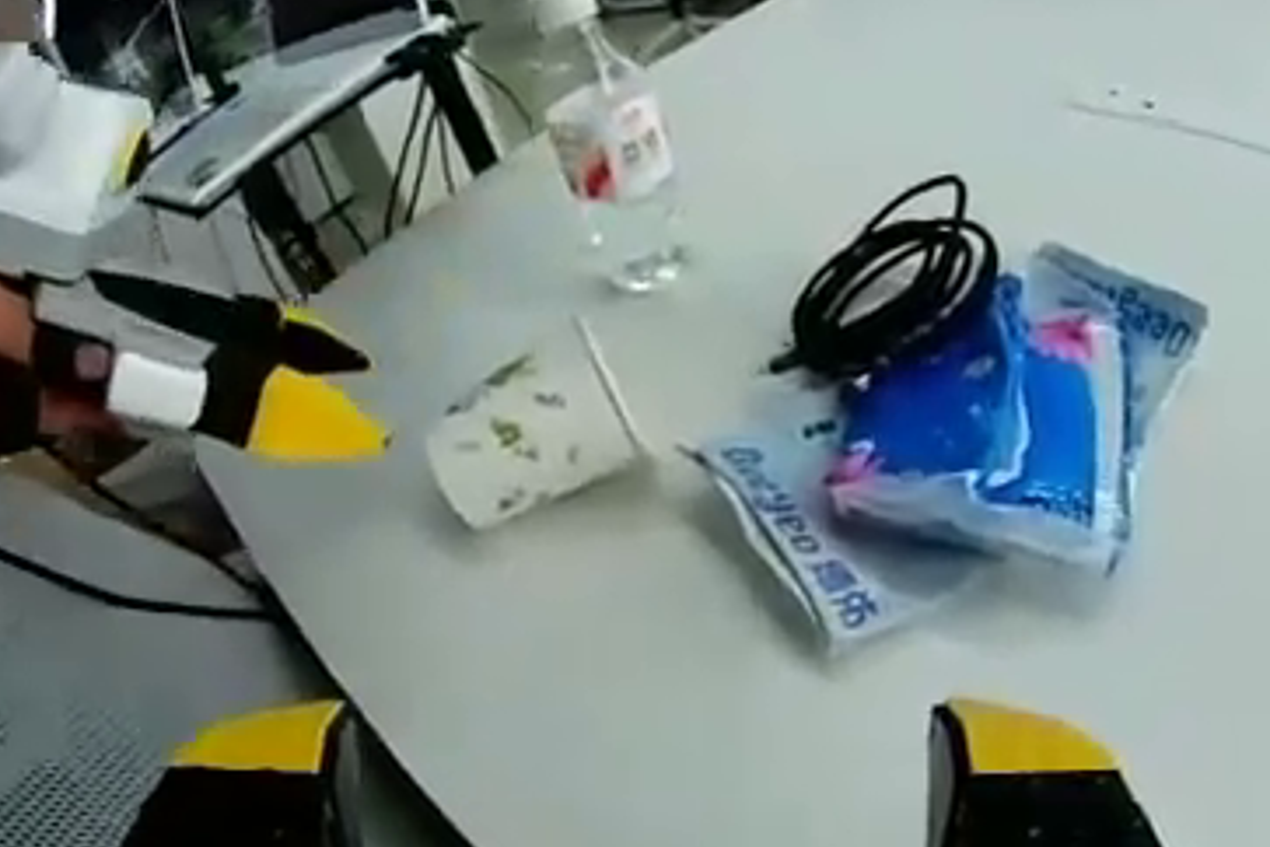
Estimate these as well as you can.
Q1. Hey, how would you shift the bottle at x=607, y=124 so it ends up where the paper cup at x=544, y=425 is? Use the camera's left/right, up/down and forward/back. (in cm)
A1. left by 2.2, then down by 14.2, then back by 6.8

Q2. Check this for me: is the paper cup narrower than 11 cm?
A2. Yep.

